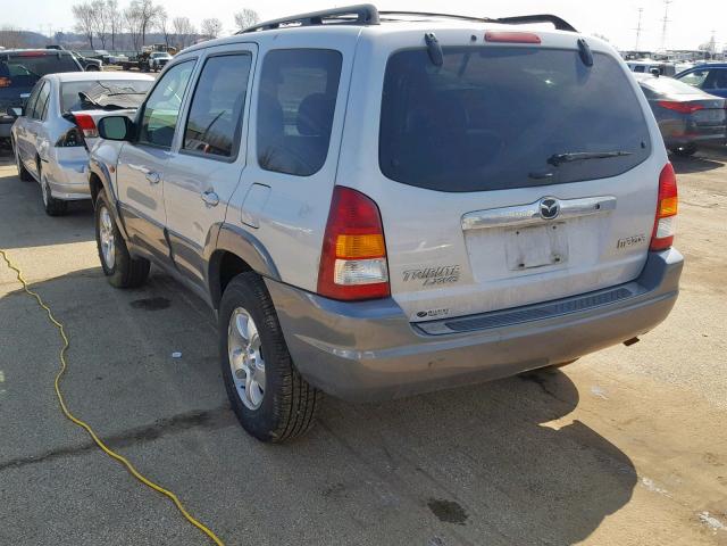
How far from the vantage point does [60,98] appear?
8.55 m

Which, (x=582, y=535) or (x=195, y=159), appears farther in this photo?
(x=195, y=159)

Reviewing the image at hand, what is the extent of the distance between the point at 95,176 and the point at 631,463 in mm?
4758

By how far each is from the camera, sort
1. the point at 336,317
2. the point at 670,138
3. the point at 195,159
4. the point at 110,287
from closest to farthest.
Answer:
the point at 336,317 < the point at 195,159 < the point at 110,287 < the point at 670,138

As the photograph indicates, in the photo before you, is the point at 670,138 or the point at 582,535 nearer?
the point at 582,535

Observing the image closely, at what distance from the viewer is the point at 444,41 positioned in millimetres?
2918

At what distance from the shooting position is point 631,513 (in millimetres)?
2980

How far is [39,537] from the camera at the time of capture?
9.29 feet

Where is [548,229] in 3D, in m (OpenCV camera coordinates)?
(0.80, -0.19, 3.05)

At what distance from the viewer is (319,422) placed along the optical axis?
3.74m

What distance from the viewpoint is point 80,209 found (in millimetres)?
9281

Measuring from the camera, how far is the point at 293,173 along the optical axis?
3039 mm

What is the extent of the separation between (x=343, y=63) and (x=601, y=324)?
1.61 m

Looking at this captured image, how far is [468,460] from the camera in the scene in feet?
11.1

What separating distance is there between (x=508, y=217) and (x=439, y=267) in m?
0.36

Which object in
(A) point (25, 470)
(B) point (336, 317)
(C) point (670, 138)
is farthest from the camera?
(C) point (670, 138)

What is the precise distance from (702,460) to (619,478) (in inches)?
19.0

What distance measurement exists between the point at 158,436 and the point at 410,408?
4.42ft

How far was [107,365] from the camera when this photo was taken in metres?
4.47

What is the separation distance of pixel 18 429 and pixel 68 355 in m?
0.99

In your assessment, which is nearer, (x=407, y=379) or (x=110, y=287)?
(x=407, y=379)

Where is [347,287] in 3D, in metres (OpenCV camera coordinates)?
(-0.06, 0.06, 2.78)

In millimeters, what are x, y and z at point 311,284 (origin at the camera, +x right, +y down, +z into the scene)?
(-210, 49, 2867)
